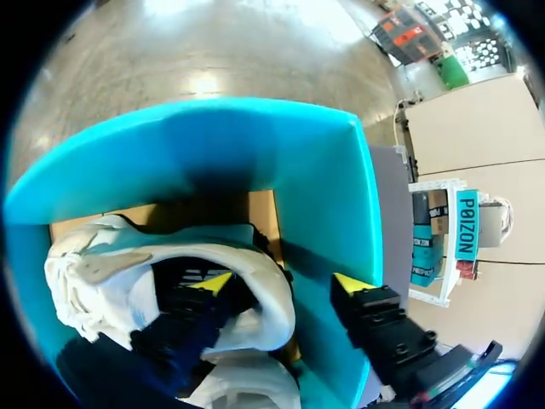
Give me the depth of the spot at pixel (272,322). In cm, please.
About 8.2 cm.
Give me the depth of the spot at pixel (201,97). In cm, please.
About 87.7 cm.
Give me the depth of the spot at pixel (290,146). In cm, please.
About 9.8 cm.
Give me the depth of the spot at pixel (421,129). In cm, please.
About 140.9 cm.
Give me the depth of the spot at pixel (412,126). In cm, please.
About 152.4 cm.
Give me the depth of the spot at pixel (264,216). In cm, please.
About 20.0 cm.
